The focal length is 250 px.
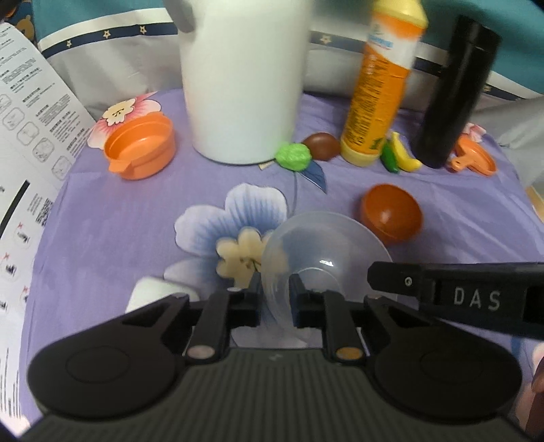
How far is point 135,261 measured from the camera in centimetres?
21.2

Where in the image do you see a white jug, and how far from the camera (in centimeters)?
(241,78), 21.1 centimeters

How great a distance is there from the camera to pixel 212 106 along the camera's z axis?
237 millimetres

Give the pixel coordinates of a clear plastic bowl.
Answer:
(323,251)

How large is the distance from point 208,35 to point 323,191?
0.658 ft

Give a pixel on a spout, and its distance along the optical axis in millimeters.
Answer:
[181, 13], 146 millimeters

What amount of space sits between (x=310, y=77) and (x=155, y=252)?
32.0 cm

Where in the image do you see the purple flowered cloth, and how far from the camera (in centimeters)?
[135, 217], 24.0 centimeters

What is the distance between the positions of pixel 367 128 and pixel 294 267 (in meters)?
0.183

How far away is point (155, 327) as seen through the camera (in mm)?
69

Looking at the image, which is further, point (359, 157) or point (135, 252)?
point (359, 157)

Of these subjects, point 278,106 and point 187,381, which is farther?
point 278,106

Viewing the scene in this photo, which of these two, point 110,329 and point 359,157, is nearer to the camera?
point 110,329

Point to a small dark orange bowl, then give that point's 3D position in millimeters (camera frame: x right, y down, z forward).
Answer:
(390,214), at (122, -4, 245)

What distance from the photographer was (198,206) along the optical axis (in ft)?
0.833

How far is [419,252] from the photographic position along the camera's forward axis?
0.236 m

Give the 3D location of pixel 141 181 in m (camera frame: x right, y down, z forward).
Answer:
(-0.157, -0.043, 0.269)

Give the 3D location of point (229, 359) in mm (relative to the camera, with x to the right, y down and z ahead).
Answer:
(-12, 37, 58)

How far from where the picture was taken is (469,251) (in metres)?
0.238

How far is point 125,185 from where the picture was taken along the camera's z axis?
264mm

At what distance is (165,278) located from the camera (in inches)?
8.10

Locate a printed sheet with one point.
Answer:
[27,143]

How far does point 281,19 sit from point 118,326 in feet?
0.793
